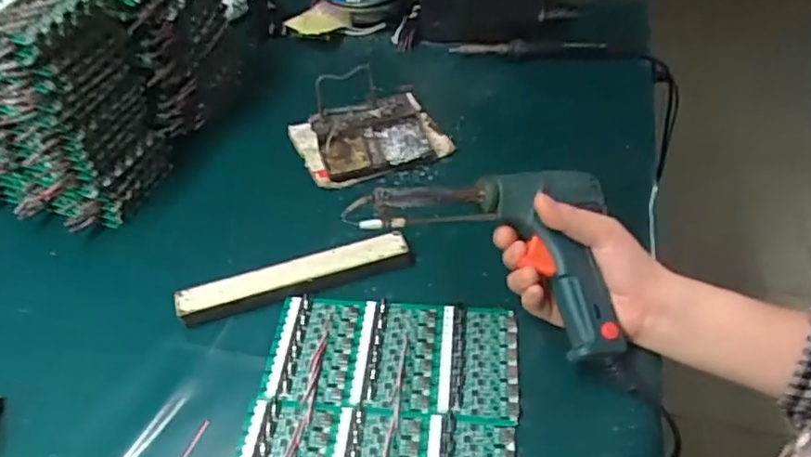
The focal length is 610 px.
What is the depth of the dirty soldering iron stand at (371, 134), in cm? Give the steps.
Edges: (302, 162), (435, 122)
True span ≈ 14.7 cm
Span in pixels = √((435 − 302)² + (162 − 122)²) = 139 px
Depth = focal length × true span / span in pixels = 610 × 14.7 / 139 = 64.5 cm
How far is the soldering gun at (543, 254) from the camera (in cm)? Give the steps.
Edges: (344, 213), (606, 211)
True span ≈ 19.1 cm
Span in pixels = √((606 − 344)² + (213 − 211)²) = 262 px
Depth = focal length × true span / span in pixels = 610 × 19.1 / 262 = 44.5 cm
